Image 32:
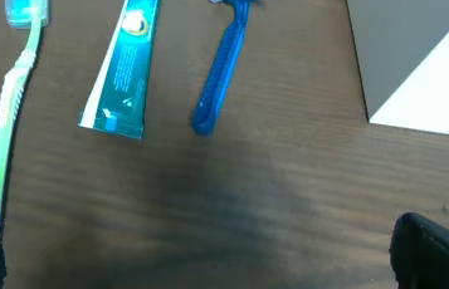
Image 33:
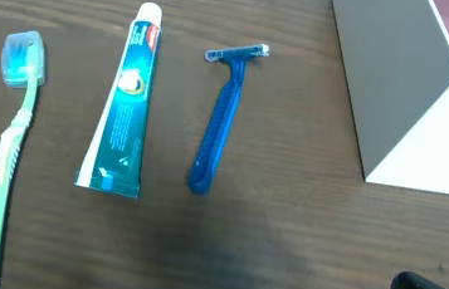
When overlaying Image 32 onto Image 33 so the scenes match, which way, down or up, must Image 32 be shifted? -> Down
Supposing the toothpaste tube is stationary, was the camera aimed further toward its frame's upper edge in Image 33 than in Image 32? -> Yes
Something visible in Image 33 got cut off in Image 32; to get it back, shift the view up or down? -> Up
